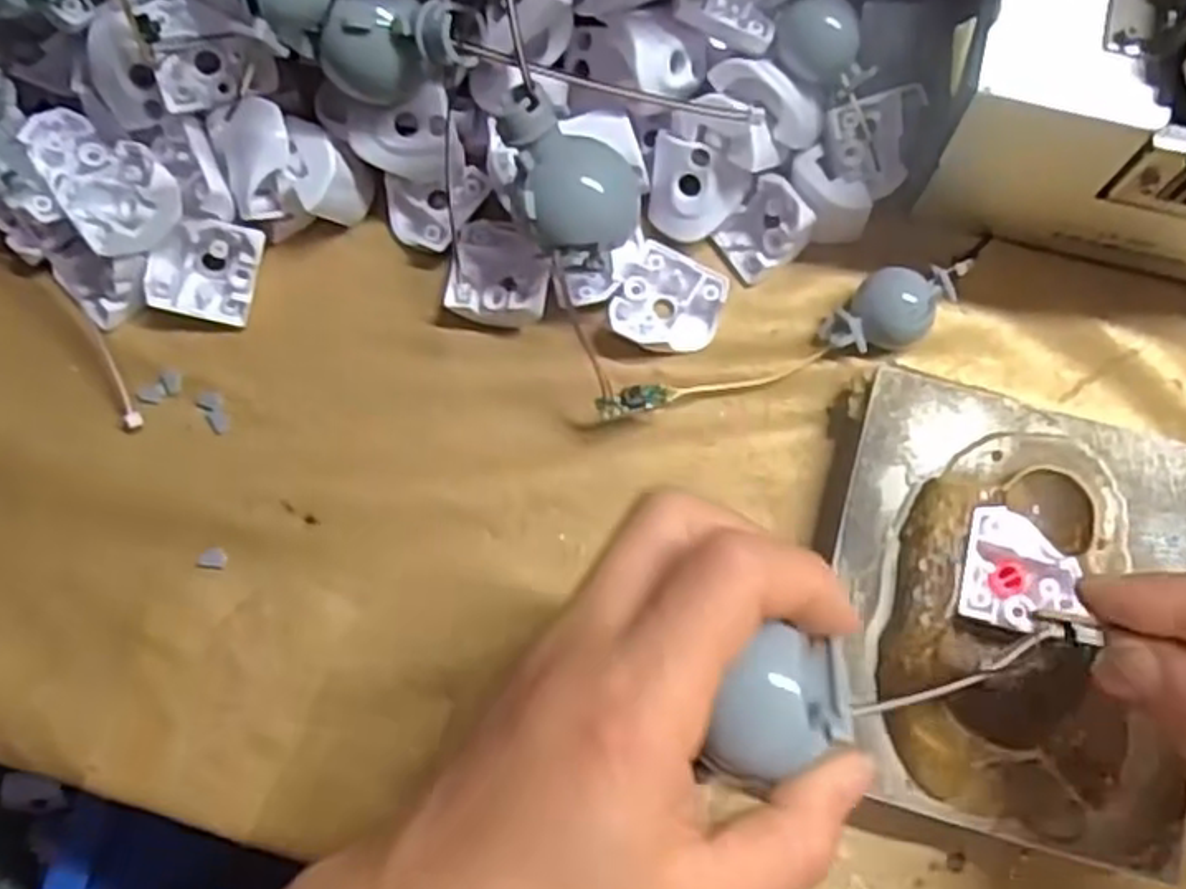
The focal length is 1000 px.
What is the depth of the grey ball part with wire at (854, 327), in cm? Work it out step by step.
Edge pixels: (610, 422), (964, 261)
Actual size ≈ 12.0 cm
Apparent size = √((964 − 610)² + (422 − 261)²) = 389 px
Distance = focal length × actual size / apparent size = 1000 × 12.0 / 389 = 30.8 cm
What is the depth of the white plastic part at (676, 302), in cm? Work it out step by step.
Edge pixels: (613, 292), (717, 328)
Actual size ≈ 3.4 cm
Apparent size = √((717 − 613)² + (328 − 292)²) = 110 px
Distance = focal length × actual size / apparent size = 1000 × 3.4 / 110 = 30.9 cm
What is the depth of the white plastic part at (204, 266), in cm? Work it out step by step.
Edge pixels: (147, 257), (256, 282)
Actual size ≈ 3.5 cm
Apparent size = √((256 − 147)² + (282 − 257)²) = 112 px
Distance = focal length × actual size / apparent size = 1000 × 3.5 / 112 = 31.2 cm
